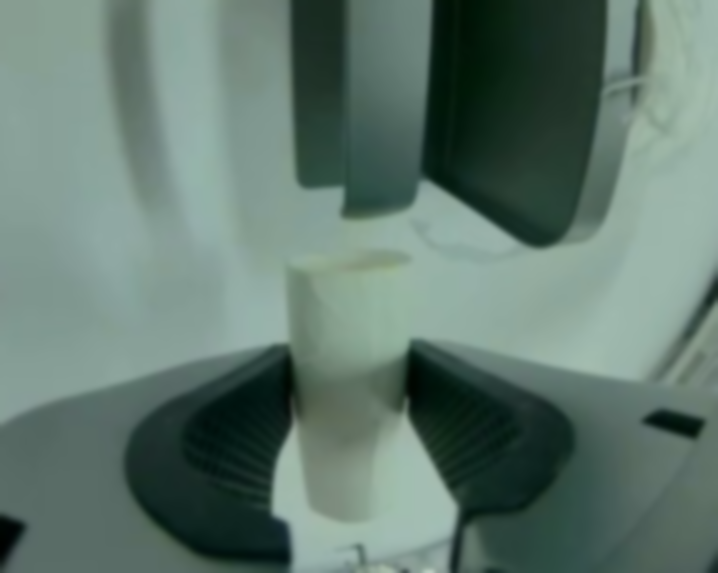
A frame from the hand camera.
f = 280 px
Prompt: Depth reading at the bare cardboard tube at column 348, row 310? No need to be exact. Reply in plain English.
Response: That's 78 mm.

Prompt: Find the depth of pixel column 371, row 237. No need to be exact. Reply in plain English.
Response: 167 mm, roughly.

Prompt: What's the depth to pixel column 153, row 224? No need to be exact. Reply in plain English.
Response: Close to 125 mm.

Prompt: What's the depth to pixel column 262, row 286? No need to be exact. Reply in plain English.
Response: It's 166 mm away.

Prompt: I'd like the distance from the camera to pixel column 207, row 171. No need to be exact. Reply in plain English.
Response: 117 mm.

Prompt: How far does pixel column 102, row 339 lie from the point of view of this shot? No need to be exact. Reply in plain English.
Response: About 160 mm from the camera.

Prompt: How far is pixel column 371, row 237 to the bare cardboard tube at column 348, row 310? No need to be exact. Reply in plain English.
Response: Best guess: 96 mm.

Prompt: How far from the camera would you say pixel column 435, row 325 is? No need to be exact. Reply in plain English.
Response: Roughly 237 mm.

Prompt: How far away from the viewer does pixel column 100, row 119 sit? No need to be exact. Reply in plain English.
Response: About 85 mm from the camera.

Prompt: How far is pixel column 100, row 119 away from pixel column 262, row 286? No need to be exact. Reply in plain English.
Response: About 125 mm.

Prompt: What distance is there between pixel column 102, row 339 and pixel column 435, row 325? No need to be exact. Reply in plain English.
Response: That's roughly 250 mm.

